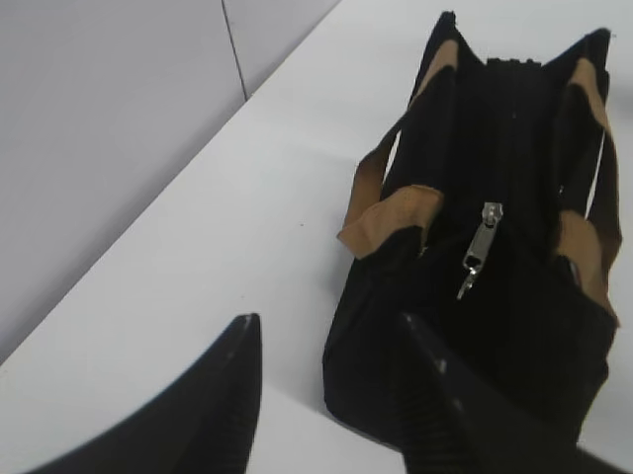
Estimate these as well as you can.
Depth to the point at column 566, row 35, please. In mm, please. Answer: 658
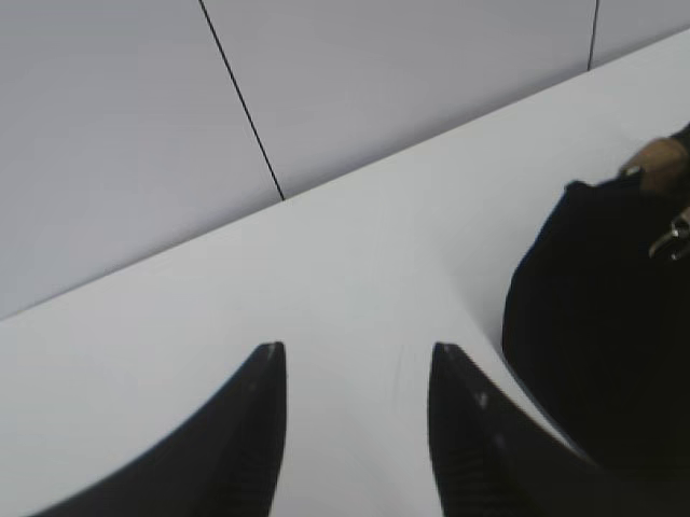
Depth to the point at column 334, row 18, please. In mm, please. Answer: 466
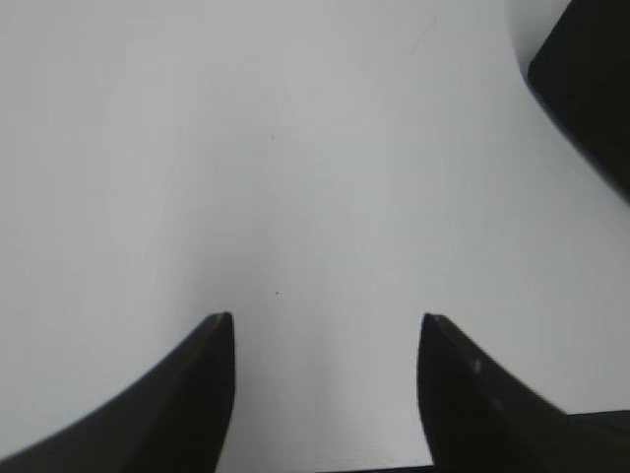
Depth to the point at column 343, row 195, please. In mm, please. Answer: 359
